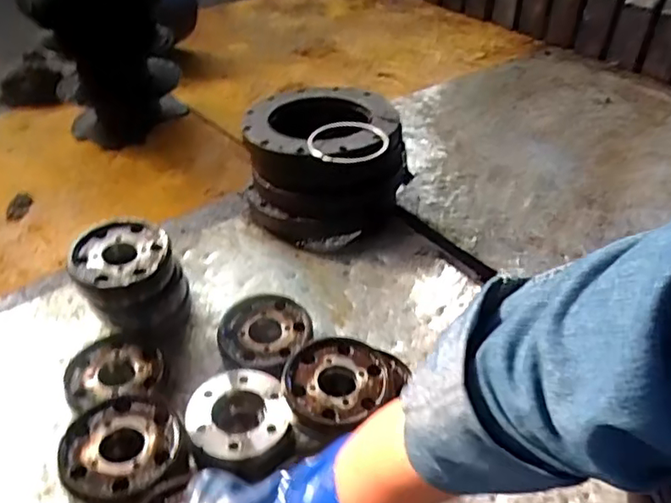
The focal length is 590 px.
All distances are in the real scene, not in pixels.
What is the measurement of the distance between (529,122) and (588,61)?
20.5 centimetres

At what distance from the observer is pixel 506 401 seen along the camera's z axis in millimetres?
288

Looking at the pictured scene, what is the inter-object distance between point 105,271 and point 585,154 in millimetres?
807

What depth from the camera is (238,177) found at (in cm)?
102.2

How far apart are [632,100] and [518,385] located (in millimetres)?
1003

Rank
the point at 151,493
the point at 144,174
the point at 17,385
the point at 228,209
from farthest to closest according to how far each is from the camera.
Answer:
the point at 144,174 > the point at 228,209 > the point at 17,385 > the point at 151,493

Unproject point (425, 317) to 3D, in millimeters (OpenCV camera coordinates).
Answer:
(123, 91, 804)

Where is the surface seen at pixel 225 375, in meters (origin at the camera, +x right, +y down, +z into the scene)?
(-0.129, 0.146, 0.695)

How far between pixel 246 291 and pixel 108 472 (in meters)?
0.307

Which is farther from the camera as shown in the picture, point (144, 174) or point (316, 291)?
point (144, 174)

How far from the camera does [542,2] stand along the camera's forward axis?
42.88 inches

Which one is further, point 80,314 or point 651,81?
point 651,81

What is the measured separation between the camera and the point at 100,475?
562 millimetres

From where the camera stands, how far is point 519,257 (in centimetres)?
86.4

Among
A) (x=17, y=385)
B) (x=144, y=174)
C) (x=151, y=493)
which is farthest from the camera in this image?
(x=144, y=174)

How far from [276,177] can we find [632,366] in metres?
0.677

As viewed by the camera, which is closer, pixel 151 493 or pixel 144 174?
pixel 151 493

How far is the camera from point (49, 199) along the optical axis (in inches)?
41.44

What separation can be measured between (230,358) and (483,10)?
89.5cm

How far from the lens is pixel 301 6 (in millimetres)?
1429

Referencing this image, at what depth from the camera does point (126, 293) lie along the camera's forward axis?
0.701m

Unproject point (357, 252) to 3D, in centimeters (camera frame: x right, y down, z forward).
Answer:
(3.2, 0.2, 88.0)

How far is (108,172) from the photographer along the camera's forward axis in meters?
1.077
